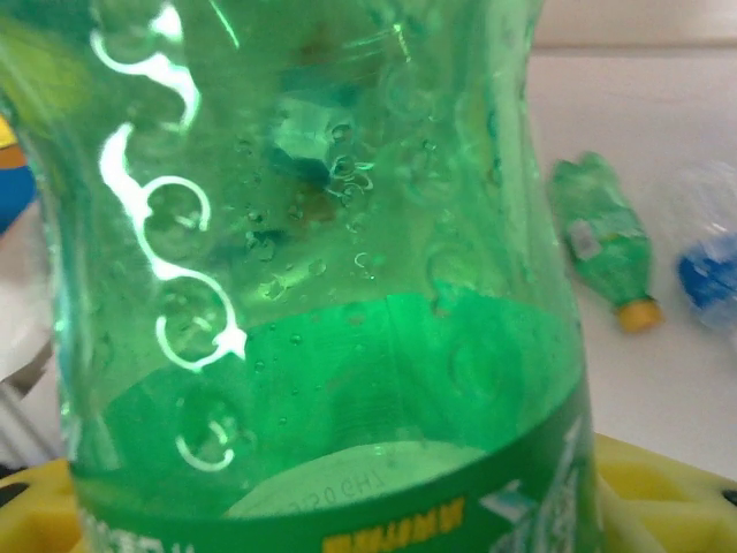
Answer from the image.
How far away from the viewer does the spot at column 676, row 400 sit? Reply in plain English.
Estimated at 0.335 meters.
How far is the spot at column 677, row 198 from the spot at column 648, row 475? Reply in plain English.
About 0.381 meters.
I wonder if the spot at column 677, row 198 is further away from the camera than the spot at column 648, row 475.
Yes.
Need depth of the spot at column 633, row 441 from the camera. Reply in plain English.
Looks like 0.332 meters.
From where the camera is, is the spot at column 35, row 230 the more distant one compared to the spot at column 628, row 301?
Yes.
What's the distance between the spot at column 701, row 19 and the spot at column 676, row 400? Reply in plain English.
Roughly 0.429 meters.
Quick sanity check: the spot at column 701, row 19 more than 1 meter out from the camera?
No.
